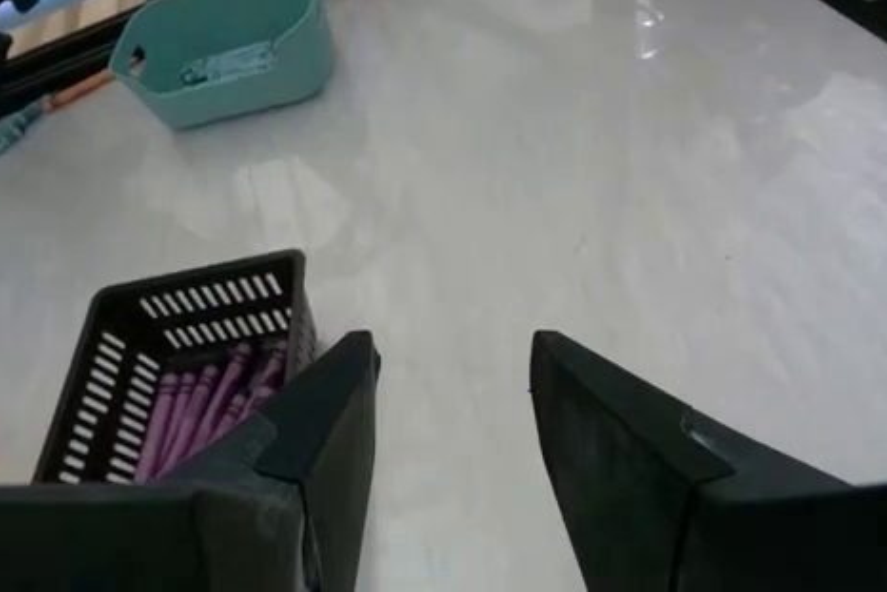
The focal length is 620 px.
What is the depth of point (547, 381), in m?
0.095
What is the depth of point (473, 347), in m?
0.298
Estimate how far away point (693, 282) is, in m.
0.288
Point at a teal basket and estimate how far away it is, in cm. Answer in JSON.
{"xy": [231, 39], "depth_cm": 51.7}
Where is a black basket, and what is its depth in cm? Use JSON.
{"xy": [189, 313], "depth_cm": 32.0}
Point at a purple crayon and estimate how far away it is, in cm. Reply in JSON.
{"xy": [168, 385], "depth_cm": 31.8}
